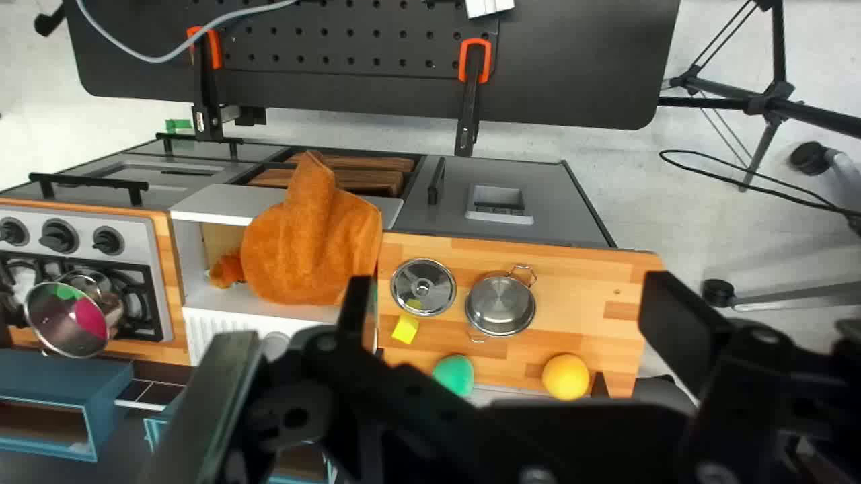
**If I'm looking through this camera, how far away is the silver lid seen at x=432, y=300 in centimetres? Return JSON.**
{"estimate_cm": 73.9}

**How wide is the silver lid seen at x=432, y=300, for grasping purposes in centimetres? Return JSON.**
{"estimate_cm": 9.8}

